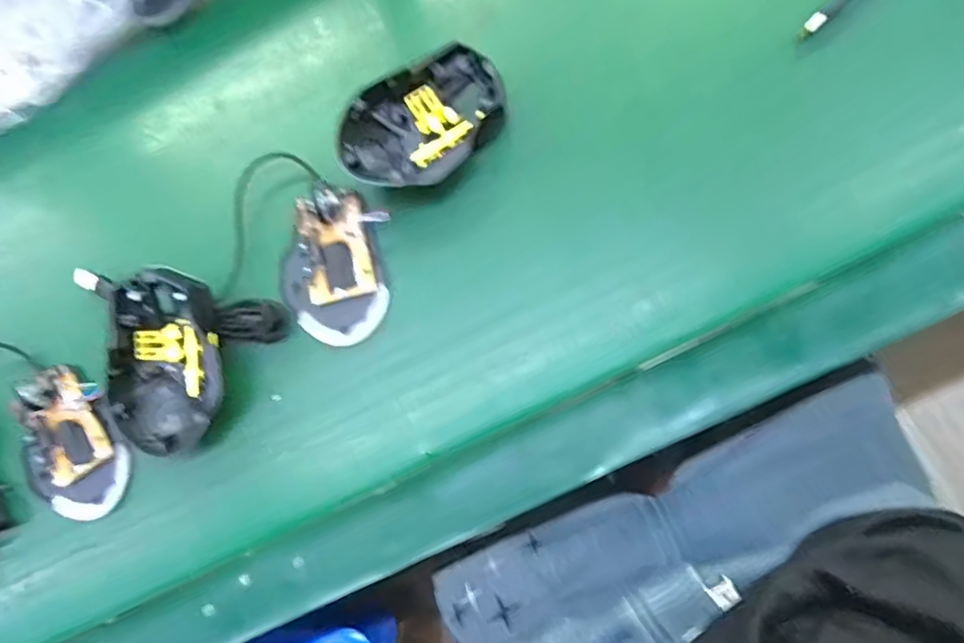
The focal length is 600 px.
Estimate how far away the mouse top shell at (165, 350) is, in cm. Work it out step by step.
Edges: (164, 266), (164, 457)
Physical size: about 12.8 cm
Size in pixels = 457 - 266 = 191 px
Distance = focal length * physical size / size in pixels = 600 * 12.8 / 191 = 40.2 cm
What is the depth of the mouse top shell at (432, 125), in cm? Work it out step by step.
Edges: (342, 165), (503, 85)
Physical size: about 12.2 cm
Size in pixels = sqrt((503 - 342)^2 + (165 - 85)^2) = 180 px
Distance = focal length * physical size / size in pixels = 600 * 12.2 / 180 = 40.7 cm
